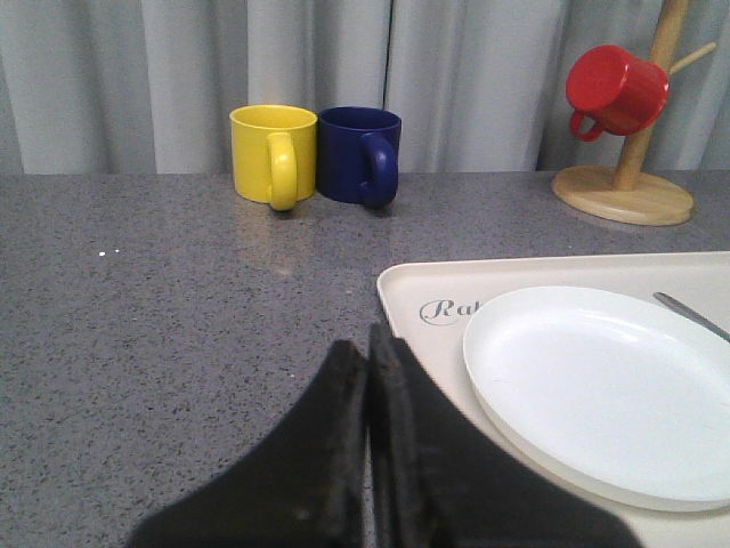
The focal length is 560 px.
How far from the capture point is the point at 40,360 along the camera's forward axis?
35.2 cm

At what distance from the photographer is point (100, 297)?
0.42 meters

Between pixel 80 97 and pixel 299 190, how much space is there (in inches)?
9.98

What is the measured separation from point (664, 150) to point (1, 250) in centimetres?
75.6

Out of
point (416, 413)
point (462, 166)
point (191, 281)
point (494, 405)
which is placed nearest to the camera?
point (416, 413)

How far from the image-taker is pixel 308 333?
15.36 inches

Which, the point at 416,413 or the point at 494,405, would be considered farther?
the point at 494,405

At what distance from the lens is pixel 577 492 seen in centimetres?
28.6

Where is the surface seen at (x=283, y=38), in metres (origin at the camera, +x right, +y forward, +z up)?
(-0.087, 0.590, 0.221)

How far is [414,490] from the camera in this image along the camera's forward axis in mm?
72

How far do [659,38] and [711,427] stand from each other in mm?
396

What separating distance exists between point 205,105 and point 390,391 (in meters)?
0.58

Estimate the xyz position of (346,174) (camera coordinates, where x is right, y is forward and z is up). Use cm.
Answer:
(-2.0, 57.4, 7.7)

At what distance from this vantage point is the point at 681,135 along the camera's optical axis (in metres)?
0.73

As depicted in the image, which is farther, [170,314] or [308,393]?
[170,314]

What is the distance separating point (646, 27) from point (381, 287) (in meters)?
0.47

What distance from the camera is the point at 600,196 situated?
612mm

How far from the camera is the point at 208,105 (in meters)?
0.62

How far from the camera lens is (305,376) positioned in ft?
1.15

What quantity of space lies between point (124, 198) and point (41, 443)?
32.6cm

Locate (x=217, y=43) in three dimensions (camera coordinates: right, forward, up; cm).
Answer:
(-16.1, 60.9, 22.1)

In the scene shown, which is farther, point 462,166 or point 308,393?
point 462,166

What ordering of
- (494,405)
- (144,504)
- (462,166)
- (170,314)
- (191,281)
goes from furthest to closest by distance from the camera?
(462,166) > (191,281) > (170,314) > (494,405) > (144,504)
